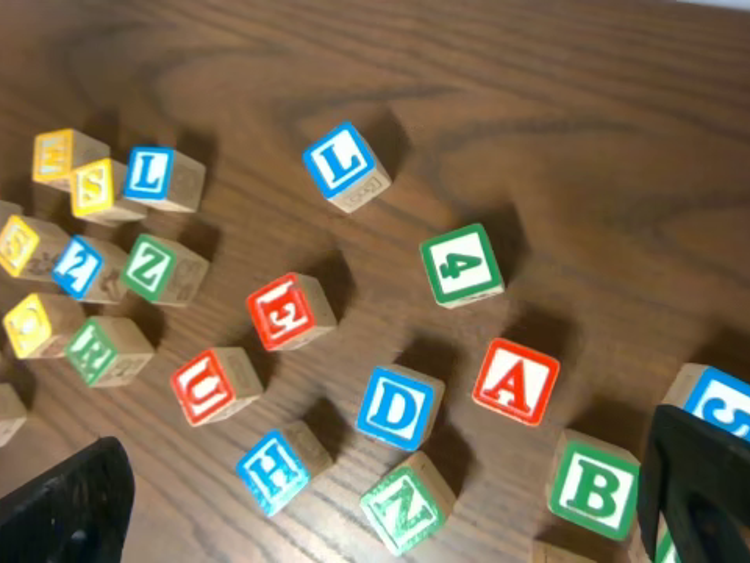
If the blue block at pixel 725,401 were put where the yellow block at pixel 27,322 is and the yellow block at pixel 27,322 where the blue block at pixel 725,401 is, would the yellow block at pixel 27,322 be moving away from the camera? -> No
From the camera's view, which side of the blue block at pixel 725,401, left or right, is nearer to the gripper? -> Left
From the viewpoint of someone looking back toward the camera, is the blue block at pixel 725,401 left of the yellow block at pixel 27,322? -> Yes
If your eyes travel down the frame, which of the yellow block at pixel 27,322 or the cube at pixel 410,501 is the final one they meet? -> The cube
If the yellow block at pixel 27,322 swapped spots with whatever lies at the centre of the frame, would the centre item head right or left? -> Left
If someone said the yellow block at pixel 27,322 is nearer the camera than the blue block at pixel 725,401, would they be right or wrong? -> Wrong
